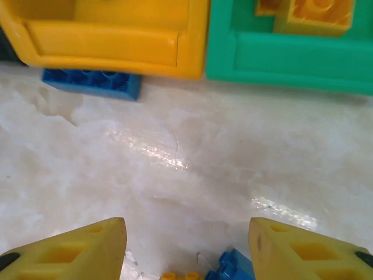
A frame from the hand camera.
What lateral offset separates the green bin at (291, 55) from the gripper's fingertips? [inches] Digits only. Use signs: + is right.
2.2
how far should the hand go to the side and up or down to be in front of the orange-yellow bin at (117, 47)
[inches] Digits only. Positive means right and down.
[-1.6, -2.5]
How far do you have to raise or lower the gripper, in its own frame, to point straight at the green bin at (291, 55)? [inches] Digits only. Positive means down.
-2.4
What's the approach-axis offset to the green bin at (291, 55) from the fingertips? [inches] Digits only.
2.5
